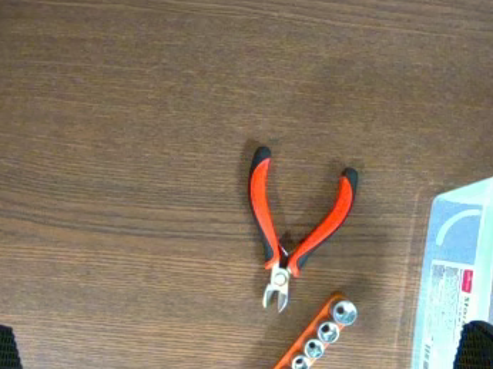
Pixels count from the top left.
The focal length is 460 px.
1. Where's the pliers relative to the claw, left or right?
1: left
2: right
2
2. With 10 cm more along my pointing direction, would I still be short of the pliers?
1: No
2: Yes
2
